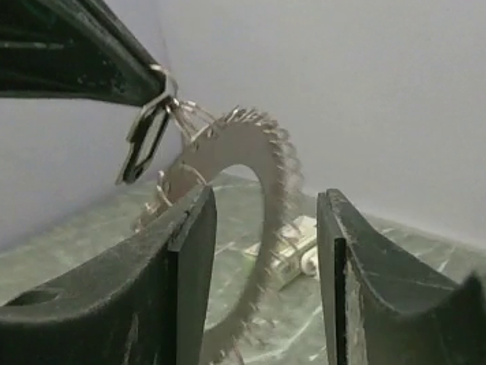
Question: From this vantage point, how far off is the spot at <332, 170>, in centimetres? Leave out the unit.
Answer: 80.6

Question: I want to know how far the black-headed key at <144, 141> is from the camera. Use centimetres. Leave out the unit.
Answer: 23.2

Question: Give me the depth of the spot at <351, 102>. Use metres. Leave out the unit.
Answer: 0.728

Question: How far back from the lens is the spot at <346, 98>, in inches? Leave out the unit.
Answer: 28.9

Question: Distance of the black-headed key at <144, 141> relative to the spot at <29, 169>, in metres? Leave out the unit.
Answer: 0.681

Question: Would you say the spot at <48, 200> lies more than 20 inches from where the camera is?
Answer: Yes.

